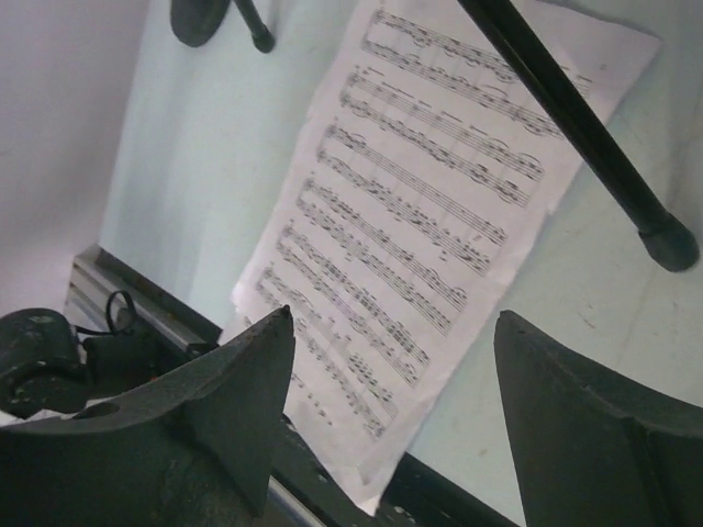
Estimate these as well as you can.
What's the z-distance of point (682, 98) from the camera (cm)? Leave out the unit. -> 20.4
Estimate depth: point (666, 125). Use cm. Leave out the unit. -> 20.8
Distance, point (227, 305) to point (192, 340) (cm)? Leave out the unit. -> 6.5
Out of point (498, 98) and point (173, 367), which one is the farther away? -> point (173, 367)
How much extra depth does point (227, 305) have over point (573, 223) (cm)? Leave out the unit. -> 21.6
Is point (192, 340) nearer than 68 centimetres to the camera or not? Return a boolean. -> true
